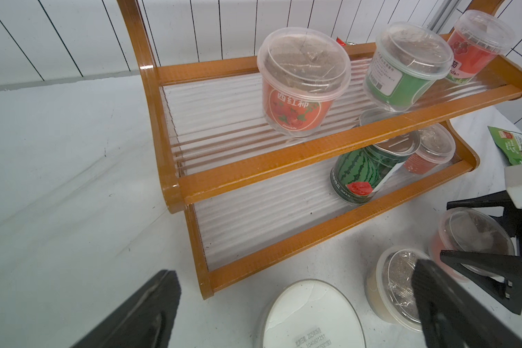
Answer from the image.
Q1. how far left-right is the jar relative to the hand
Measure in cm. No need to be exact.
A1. 2 right

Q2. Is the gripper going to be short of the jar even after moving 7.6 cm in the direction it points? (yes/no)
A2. No

